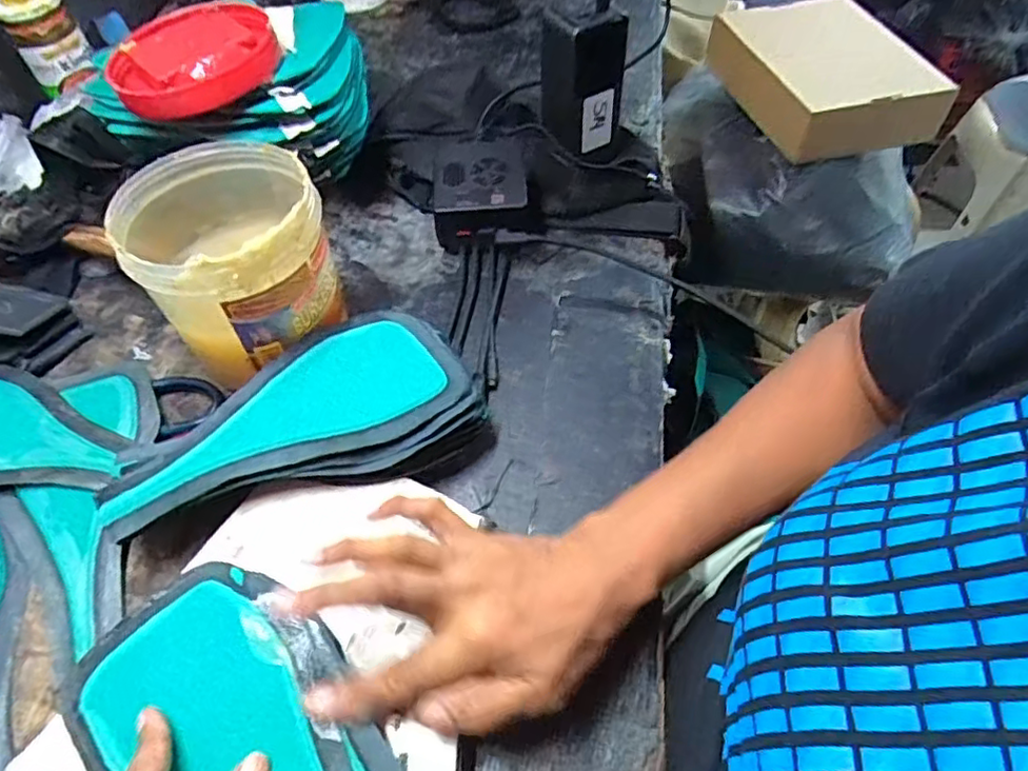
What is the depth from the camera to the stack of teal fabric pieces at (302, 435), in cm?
41.6
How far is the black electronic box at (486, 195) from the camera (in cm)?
53.8
